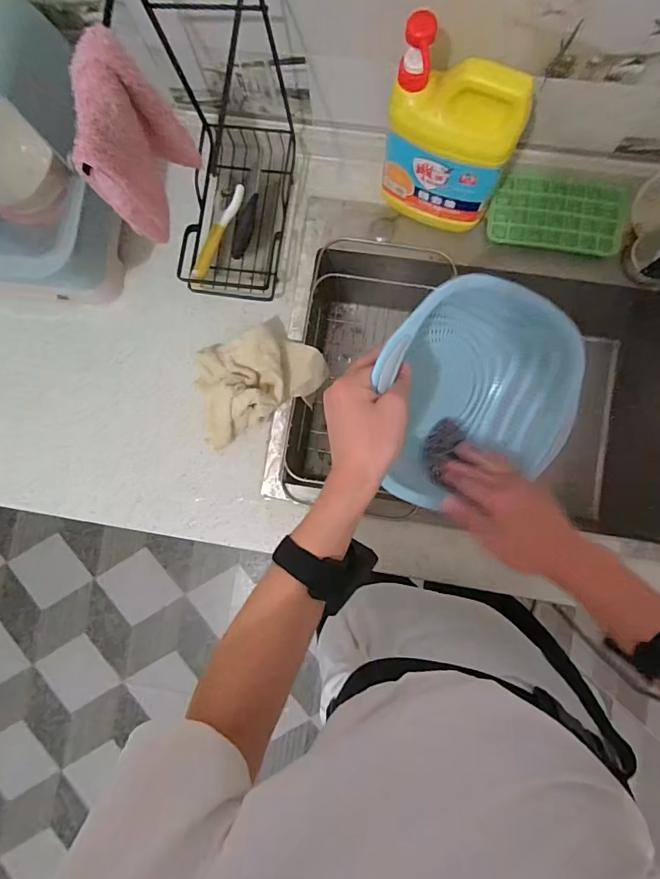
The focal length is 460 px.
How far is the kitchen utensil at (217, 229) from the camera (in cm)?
63.0
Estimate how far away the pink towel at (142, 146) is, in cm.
45.2
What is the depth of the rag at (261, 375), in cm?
63.4
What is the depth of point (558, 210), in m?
0.620
